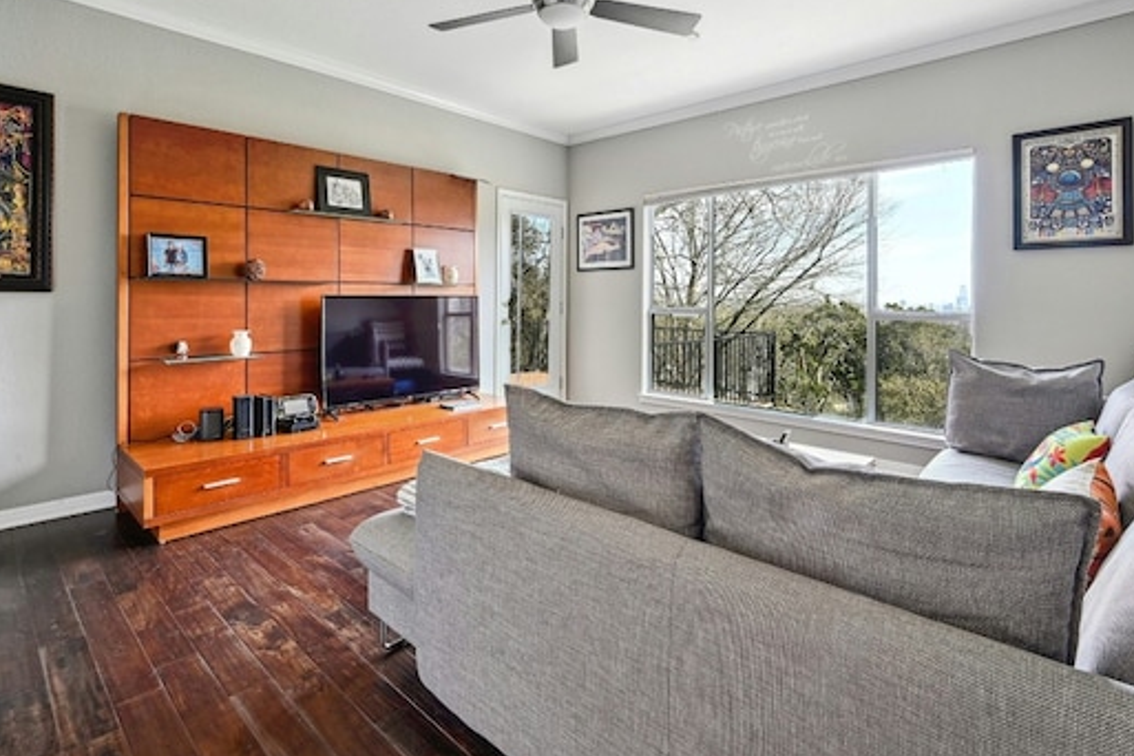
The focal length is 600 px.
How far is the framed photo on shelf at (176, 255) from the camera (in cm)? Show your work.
Edges: (145, 255), (208, 255)
Physical size ~ 33.5 cm
Size in pixels = 208 - 145 = 63 px
Distance from the camera = focal length * physical size / size in pixels = 600 * 33.5 / 63 = 319.0 cm
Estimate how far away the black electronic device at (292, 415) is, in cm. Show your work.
Edges: (271, 412), (319, 412)
Physical size ~ 27.3 cm
Size in pixels = 319 - 271 = 48 px
Distance from the camera = focal length * physical size / size in pixels = 600 * 27.3 / 48 = 341.2 cm
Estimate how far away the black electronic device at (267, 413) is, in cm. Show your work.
Edges: (265, 394), (265, 437)
Physical size ~ 23.2 cm
Size in pixels = 437 - 394 = 43 px
Distance from the camera = focal length * physical size / size in pixels = 600 * 23.2 / 43 = 323.7 cm
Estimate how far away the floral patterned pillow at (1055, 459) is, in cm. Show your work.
Edges: (1014, 484), (1108, 437)
Physical size ~ 34.1 cm
Size in pixels = sqrt((1108 - 1014)**2 + (484 - 437)**2) = 105 px
Distance from the camera = focal length * physical size / size in pixels = 600 * 34.1 / 105 = 194.9 cm
